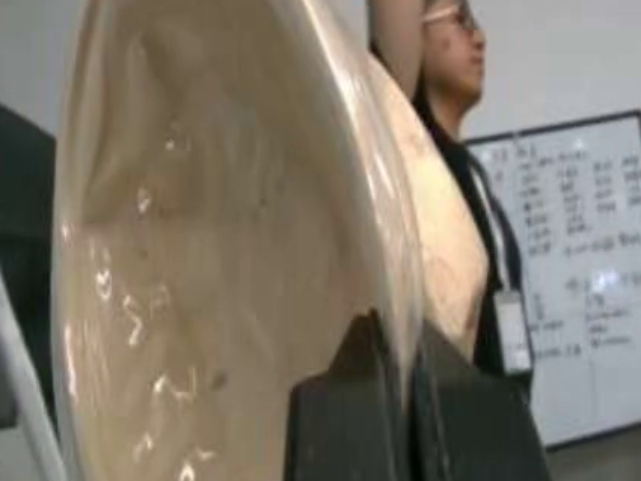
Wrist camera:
Can you tell how far the spot at pixel (608, 154) is from the camera? A rough figure will do.

9 ft

How far is the spot at pixel (521, 115) from where the picture was taken? A rough figure will do.

9 ft

Tell me how far into the scene the spot at pixel (602, 435) sits, measured from the camera. A rough figure will do.

9 ft

Depth estimate for the spot at pixel (545, 52), please. A rough figure will do.

10 ft

From this vantage point, how far off is the spot at pixel (561, 333)? A rough figure will do.

9 ft

What distance separates the spot at pixel (602, 435) from the spot at pixel (585, 125)? A rough figure will do.

3 ft

